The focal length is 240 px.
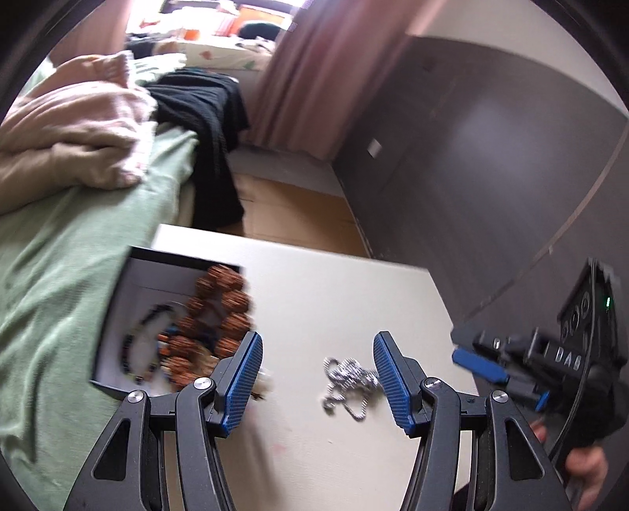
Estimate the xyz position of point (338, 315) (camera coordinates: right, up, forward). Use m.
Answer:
(0.026, -0.049, 0.279)

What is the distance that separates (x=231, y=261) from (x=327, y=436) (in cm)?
20.8

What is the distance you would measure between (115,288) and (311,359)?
189mm

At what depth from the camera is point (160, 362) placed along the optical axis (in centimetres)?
15.9

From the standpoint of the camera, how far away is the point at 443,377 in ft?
0.906

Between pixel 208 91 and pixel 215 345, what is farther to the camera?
pixel 208 91

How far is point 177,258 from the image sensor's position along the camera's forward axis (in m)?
0.175

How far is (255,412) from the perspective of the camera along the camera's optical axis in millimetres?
176

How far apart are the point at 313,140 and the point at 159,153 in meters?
1.309

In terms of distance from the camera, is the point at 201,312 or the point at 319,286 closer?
the point at 201,312

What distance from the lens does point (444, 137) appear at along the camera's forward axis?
756 millimetres

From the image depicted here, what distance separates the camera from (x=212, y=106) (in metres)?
0.547

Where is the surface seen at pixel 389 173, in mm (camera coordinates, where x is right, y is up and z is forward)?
(356, 485, 1066)

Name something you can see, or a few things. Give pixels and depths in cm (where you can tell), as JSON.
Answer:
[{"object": "jewelry box", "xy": [149, 275], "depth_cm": 18.0}, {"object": "brown bead bracelet", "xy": [220, 311]}, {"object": "silver ball chain", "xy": [350, 383]}, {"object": "white table", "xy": [315, 283], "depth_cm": 29.5}]

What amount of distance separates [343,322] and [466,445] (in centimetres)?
25.0

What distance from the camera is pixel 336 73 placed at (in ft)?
3.489

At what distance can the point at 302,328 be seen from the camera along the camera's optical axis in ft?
0.818

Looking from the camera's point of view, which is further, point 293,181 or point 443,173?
point 293,181
